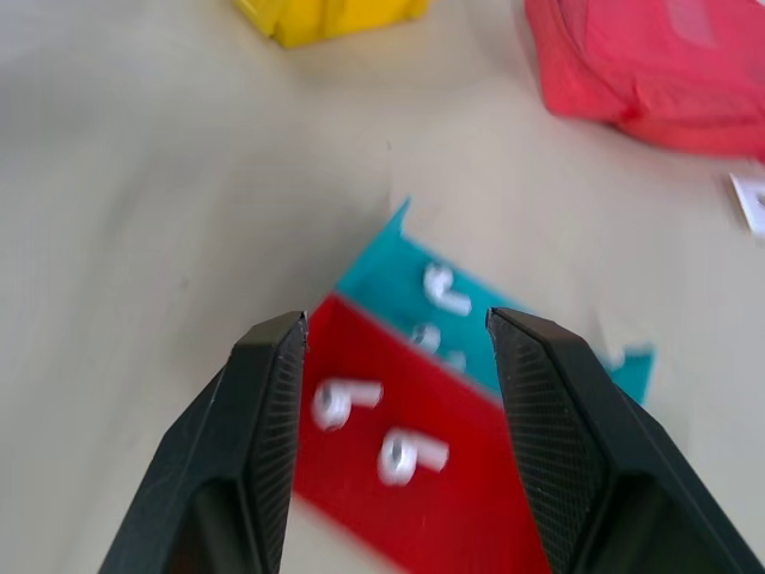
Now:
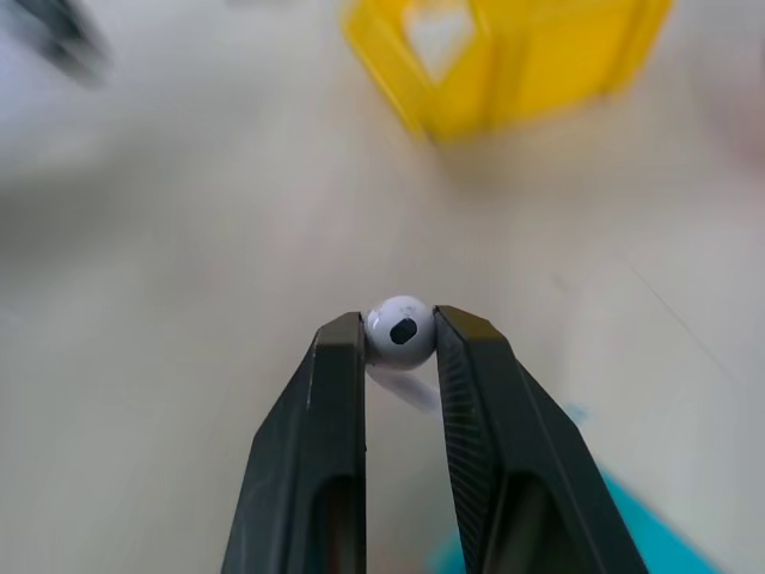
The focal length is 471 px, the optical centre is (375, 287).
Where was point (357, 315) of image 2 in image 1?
on the gripper
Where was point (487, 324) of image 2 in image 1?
on the gripper
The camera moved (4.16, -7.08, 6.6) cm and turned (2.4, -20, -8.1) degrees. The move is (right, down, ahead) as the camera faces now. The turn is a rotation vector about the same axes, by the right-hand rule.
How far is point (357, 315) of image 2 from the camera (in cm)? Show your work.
Match in image 1: it moves with the camera, so can't triangulate
Estimated depth ≈ 9.3 cm
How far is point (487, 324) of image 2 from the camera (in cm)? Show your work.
Match in image 1: it moves with the camera, so can't triangulate
Estimated depth ≈ 8.4 cm
